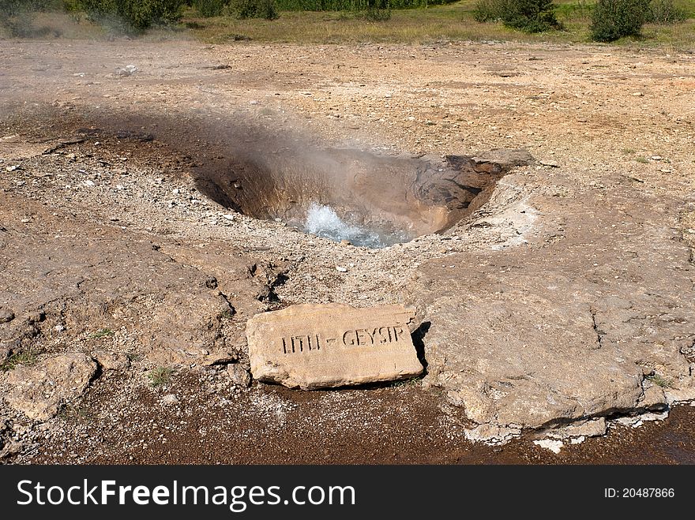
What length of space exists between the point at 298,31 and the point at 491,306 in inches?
667

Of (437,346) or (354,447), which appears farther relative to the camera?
(437,346)

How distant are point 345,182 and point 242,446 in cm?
511

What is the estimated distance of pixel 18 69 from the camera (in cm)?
1205

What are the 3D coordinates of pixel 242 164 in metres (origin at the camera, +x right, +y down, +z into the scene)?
(-1.29, -1.18, 7.73)

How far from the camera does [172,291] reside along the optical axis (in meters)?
4.43

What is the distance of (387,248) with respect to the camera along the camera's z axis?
565cm

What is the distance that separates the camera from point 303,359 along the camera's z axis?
150 inches

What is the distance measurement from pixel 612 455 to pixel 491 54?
1315 cm

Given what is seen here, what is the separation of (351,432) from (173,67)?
10.9 meters

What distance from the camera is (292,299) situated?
4.70 metres

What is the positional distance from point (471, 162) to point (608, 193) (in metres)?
1.74

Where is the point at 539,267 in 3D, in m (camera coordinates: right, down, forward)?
(1.54, 0.06, 5.00)

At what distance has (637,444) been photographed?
3.46 metres

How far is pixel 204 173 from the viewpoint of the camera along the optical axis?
7234 mm

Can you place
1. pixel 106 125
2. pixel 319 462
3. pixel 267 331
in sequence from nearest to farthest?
pixel 319 462 → pixel 267 331 → pixel 106 125

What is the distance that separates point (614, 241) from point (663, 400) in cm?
211

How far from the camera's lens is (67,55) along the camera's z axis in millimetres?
13727

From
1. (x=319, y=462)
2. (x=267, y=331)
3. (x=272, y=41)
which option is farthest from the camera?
(x=272, y=41)

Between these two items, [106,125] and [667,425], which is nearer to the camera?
[667,425]

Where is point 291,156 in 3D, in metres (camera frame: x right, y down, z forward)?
(-0.73, -1.33, 8.05)

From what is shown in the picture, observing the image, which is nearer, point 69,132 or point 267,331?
point 267,331

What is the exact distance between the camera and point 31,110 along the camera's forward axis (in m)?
9.04
